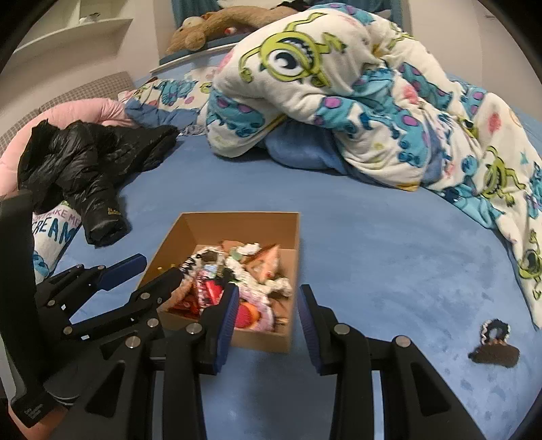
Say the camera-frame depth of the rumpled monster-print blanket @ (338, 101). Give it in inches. Approximately 14 inches
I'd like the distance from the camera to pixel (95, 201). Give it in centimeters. Approximately 40 centimeters
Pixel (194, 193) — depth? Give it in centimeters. Approximately 52 centimeters
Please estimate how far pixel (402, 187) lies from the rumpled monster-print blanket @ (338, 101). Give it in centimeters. Approximately 27 centimeters
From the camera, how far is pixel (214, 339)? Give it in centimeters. Approximately 7 centimeters
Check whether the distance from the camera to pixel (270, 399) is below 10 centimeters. No
